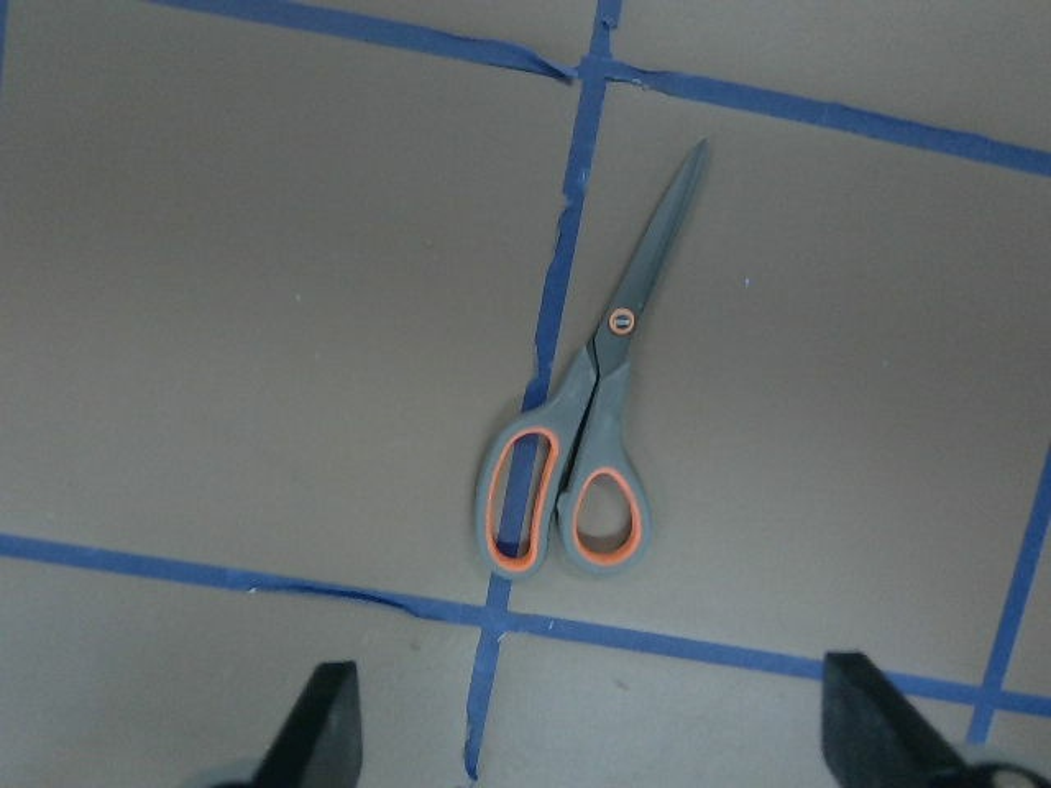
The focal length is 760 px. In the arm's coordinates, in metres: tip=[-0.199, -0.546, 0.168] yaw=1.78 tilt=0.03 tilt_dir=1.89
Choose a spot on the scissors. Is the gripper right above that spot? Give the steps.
Scissors: pixel (578, 422)
Going straight down, the gripper lands at: (548, 492)
Gap right in the image: about 0.014 m
Gap up in the image: about 0.031 m
Image right, in the arm's axes = (cos(yaw), sin(yaw)) = (cos(1.78), sin(1.78)) = (-0.208, 0.978)
Image up, in the arm's axes = (-sin(yaw), cos(yaw)) = (-0.978, -0.208)
Move = gap right * image right + gap up * image up = 0.014 * (-0.208, 0.978) + 0.031 * (-0.978, -0.208) = (-0.033, 0.007) m
New position = tip + move = (-0.199, -0.546) + (-0.033, 0.007) = (-0.232, -0.539) m
Distance to move = sqrt((-0.033)^2 + 0.007^2) = 0.034 m
Lined up (within 0.02 m)? 0.034 >= 0.02, so no
